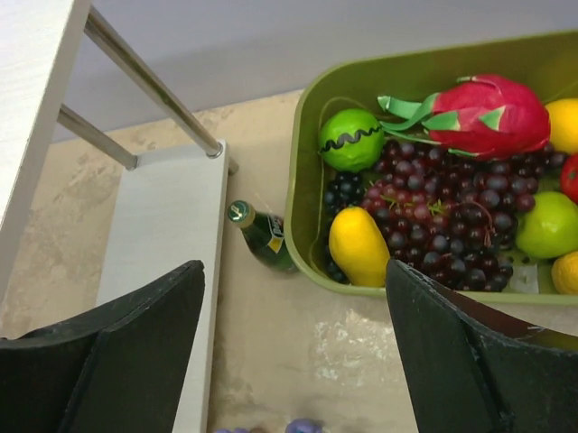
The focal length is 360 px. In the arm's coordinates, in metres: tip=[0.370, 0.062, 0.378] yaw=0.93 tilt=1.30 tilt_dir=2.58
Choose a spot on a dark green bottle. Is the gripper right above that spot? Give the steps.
Dark green bottle: at (262, 229)
Going straight down, the gripper lands at: (377, 340)
Gap right in the picture ≈ -0.103 m
Gap up in the picture ≈ 0.110 m
Picture right, in the arm's axes = (cos(yaw), sin(yaw)) = (cos(0.93), sin(0.93)) = (0.598, 0.802)
Picture up, in the arm's axes = (-sin(yaw), cos(yaw)) = (-0.802, 0.598)
Move = gap right × picture right + gap up × picture up = -0.103 × (0.598, 0.802) + 0.110 × (-0.802, 0.598) = (-0.150, -0.017) m
Target = tip + move = (0.370, 0.062) + (-0.150, -0.017) = (0.220, 0.045) m
Distance to move = √((-0.150)² + (-0.017)²) = 0.151 m
Lined up (within 0.02 m)? 0.151 ≥ 0.02, so no
